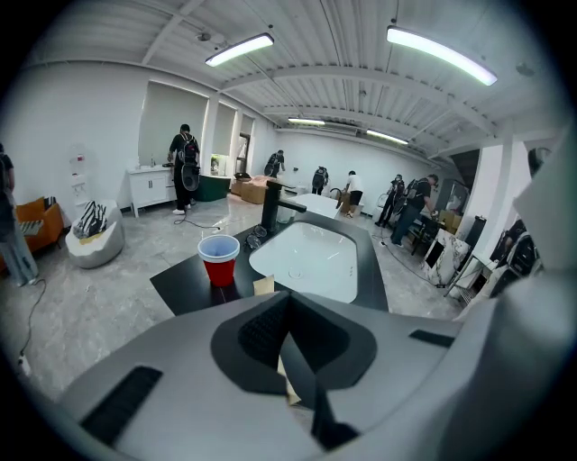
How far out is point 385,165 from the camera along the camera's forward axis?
3786mm

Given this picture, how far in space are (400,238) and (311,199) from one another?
2.248 m

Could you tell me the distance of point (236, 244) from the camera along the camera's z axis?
0.856 feet

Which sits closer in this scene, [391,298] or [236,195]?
[391,298]

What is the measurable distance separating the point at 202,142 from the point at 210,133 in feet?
0.998

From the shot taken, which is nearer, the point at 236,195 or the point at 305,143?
the point at 236,195

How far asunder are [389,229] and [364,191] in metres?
1.564

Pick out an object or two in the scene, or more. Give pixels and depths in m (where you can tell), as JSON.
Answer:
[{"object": "red cup", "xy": [219, 258], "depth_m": 0.215}, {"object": "white basin", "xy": [310, 257]}]

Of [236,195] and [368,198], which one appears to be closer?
[236,195]

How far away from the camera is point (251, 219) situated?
245.6 cm

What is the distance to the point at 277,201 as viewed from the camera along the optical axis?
0.482 meters

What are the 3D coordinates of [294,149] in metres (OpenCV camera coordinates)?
(0.225, -3.055, 4.870)

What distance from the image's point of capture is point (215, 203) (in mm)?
2868

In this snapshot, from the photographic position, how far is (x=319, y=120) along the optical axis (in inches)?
129.75

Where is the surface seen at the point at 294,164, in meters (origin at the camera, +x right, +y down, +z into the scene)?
(0.228, -2.487, 5.082)

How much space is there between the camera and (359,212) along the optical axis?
4.289 metres

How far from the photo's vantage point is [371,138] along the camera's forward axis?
3631 millimetres

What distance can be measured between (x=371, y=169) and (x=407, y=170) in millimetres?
1253
